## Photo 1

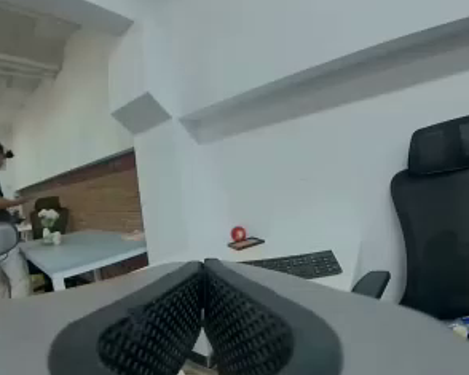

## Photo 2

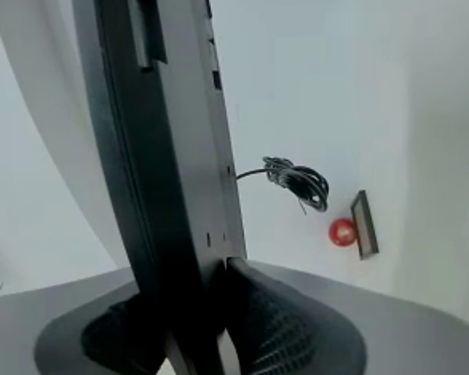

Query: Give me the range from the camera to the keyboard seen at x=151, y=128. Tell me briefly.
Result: Looks like 0.06 m.
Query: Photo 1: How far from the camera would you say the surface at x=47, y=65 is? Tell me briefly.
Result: 2.61 m from the camera.
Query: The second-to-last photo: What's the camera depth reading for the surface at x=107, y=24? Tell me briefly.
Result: 1.23 m.
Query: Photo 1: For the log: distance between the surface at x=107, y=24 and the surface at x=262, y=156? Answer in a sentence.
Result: The distance is about 1.34 m.
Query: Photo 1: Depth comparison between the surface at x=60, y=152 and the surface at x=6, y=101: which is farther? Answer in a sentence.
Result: The surface at x=6, y=101, it's more distant.
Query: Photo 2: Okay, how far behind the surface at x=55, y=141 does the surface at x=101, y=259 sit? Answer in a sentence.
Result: The surface at x=101, y=259 is 0.27 m farther back.
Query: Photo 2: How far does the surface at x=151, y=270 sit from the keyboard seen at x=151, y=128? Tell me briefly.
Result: 0.04 m
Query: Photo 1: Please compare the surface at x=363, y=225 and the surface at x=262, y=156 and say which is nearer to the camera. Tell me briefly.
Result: The surface at x=363, y=225.
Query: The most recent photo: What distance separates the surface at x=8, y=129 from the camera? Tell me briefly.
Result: 0.48 m or so.
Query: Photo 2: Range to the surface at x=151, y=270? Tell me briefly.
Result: Somewhere near 0.07 m.
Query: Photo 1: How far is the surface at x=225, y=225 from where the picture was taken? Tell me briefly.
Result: Roughly 1.47 m.
